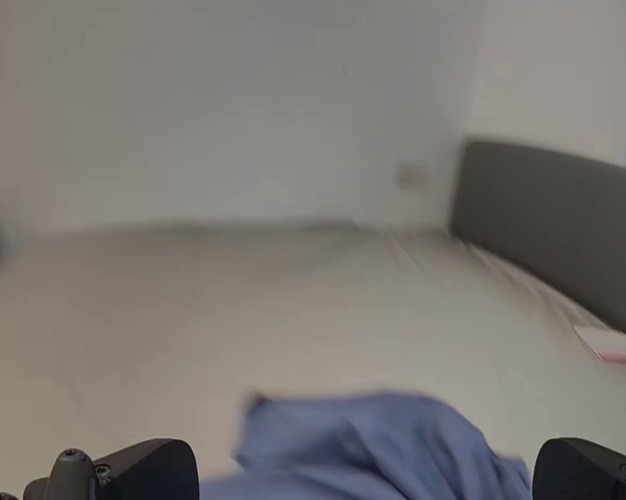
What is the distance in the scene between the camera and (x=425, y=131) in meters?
1.348

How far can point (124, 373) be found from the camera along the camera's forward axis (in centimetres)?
43.3

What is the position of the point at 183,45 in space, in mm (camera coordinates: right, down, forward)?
(-523, -792, 990)

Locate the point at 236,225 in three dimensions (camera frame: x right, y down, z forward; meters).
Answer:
(-0.313, -0.105, 1.254)

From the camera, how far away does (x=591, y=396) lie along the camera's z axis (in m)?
0.396

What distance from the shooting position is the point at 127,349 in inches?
19.24

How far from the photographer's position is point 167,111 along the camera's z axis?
107.2cm

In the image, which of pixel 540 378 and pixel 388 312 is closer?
pixel 540 378

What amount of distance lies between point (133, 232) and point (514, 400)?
1.277 meters

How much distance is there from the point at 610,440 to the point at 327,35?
60.35 inches

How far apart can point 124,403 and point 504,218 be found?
4.521 ft

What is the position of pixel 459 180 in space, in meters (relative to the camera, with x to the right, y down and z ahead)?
(0.720, -0.369, 1.433)

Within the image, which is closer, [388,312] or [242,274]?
[388,312]

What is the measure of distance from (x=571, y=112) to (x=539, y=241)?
0.546m

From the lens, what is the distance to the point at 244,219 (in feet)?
4.262

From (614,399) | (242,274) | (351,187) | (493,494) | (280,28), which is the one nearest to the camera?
(493,494)

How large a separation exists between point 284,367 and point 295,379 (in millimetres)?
33

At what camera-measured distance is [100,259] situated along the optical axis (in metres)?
0.843

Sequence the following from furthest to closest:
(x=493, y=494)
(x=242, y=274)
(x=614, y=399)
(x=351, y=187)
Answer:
(x=351, y=187) → (x=242, y=274) → (x=614, y=399) → (x=493, y=494)

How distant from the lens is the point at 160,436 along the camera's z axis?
0.335 meters

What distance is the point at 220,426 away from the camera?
0.365 m

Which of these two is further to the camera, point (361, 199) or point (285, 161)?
point (361, 199)

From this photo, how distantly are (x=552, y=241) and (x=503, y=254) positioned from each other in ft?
0.840
